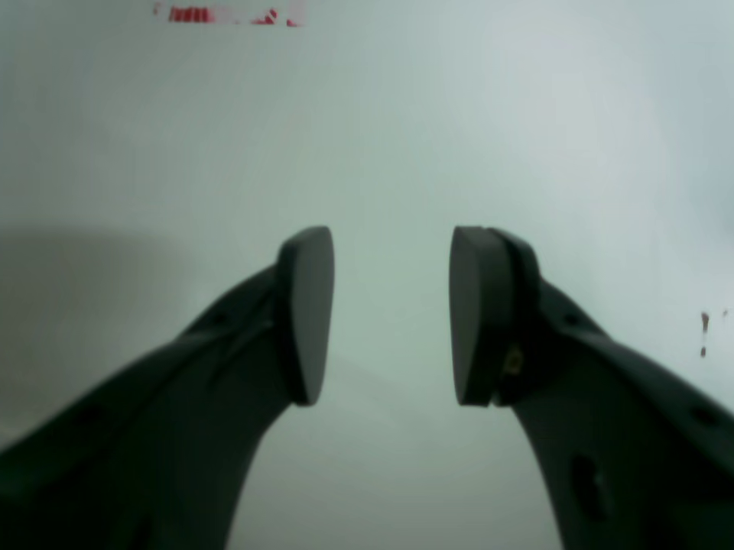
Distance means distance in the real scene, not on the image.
> Work out how far the point at (40, 396) is from the point at (719, 138). Use a full sentence.
A straight line from the point at (40, 396) to the point at (719, 138) would be 39.9 cm long.
> How much extra distance from the camera does the point at (115, 233) have compared with the point at (180, 367)? Use a full sentence.
In this image, the point at (115, 233) is behind the point at (180, 367) by roughly 17.8 cm.
> Tell me which of the point at (466, 124) and the point at (597, 396) is more distant from the lens. Use a full sentence.
Of the pair the point at (466, 124) and the point at (597, 396), the one farther out is the point at (466, 124).
> Between the point at (719, 138) and the point at (40, 396), which is at greater depth? Use a full sentence.
Of the point at (719, 138) and the point at (40, 396), the one sitting further away is the point at (40, 396).
> What distance separates the point at (333, 467) from the point at (597, 396)? Use a full sentence.
Measured in 3D, the distance from the point at (333, 467) to the point at (597, 396) is 18.6 cm.
